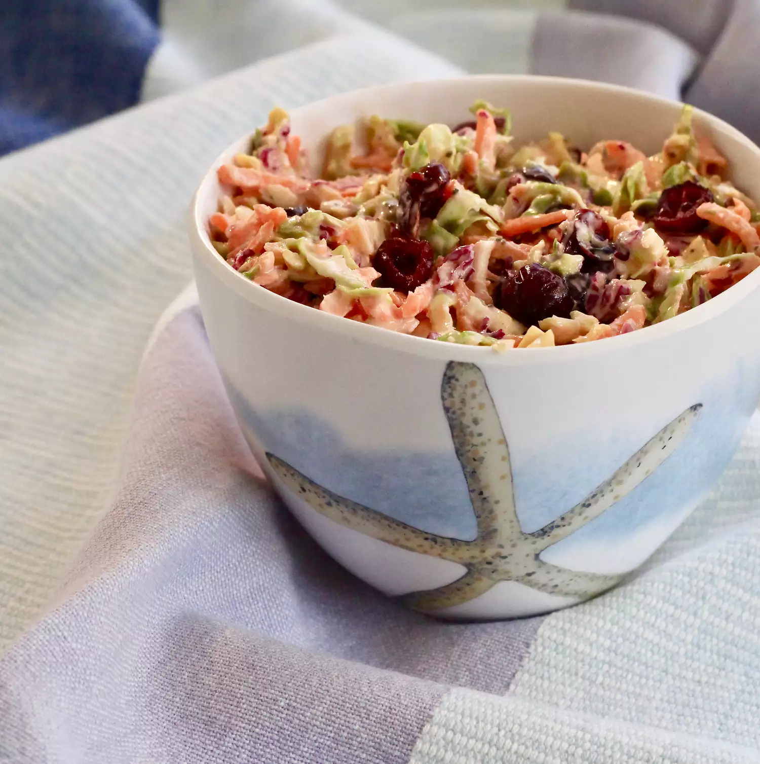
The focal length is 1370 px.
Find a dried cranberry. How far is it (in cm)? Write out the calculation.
Location: (534, 294)
Edge pixels: (497, 291), (572, 298)
Span in pixels = sqrt((572 - 497)^2 + (298 - 291)^2) = 75 px
Physical span: about 1.5 cm
Depth = focal length * physical span / span in pixels = 1370 * 1.5 / 75 = 27.4 cm
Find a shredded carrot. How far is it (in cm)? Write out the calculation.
Location: (259, 179)
Edge pixels: (217, 173), (308, 185)
Span in pixels = sqrt((308 - 217)^2 + (185 - 173)^2) = 92 px
Physical span: about 2.1 cm
Depth = focal length * physical span / span in pixels = 1370 * 2.1 / 92 = 31.3 cm
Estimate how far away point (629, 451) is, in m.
0.262
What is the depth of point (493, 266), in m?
0.283
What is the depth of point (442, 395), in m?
0.249
